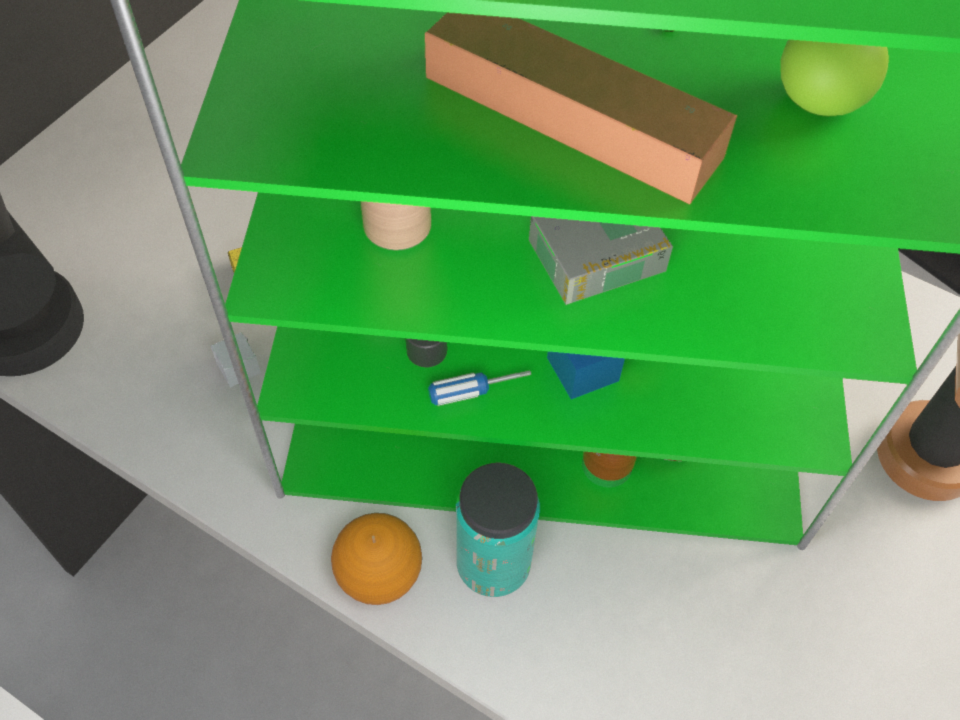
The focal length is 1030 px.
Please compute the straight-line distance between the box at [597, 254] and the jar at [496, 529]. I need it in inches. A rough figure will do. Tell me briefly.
They're about 10 inches apart.
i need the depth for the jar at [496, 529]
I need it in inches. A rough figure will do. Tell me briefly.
It's about 33 inches away.
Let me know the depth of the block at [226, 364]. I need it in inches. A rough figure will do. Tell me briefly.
About 42 inches from the camera.
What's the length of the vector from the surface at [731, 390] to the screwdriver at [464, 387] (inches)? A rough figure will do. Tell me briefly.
I get 9 inches.
